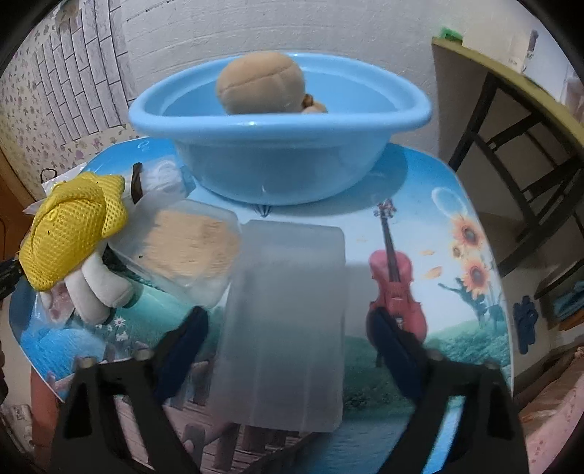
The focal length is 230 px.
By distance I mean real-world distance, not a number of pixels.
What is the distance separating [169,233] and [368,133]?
5.69 inches

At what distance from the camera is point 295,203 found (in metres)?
0.166

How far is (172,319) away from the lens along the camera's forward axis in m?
0.127

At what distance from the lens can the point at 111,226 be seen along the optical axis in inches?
4.58

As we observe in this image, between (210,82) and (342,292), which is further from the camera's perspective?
(210,82)

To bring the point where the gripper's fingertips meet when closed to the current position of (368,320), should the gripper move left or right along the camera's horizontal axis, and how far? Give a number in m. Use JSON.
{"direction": "right", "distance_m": 0.048}

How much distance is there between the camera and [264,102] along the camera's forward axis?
85mm

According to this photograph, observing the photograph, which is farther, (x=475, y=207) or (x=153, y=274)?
(x=475, y=207)

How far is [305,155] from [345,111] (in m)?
0.163

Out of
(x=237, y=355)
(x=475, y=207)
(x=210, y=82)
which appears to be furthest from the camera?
(x=475, y=207)

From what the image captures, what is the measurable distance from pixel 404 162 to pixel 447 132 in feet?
1.922

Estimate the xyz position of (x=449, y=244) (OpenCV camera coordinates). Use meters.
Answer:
(0.142, -0.002, 0.162)

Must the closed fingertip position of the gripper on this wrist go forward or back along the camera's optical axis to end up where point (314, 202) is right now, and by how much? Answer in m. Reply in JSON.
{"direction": "forward", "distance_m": 0.054}

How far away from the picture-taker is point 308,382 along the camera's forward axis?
108mm

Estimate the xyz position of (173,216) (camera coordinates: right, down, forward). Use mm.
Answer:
(-90, -24, 157)

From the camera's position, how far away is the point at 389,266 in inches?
5.91

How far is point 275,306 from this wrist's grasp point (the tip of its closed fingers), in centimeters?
1.1

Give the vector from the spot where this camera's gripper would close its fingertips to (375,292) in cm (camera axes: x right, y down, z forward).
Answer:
(5.6, -0.6, 1.0)

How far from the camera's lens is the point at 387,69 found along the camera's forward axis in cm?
42.8

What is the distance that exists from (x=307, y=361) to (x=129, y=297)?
126 millimetres

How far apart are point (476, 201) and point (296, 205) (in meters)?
1.076

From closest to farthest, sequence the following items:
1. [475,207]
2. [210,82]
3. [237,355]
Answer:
[237,355], [210,82], [475,207]

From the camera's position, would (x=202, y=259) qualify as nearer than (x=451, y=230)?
Yes

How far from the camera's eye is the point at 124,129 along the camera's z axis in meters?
0.601

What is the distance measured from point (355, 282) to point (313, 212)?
66mm

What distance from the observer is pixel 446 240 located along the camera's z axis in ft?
0.539

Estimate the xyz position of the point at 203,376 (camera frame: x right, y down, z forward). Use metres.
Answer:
(-0.050, 0.075, 0.108)
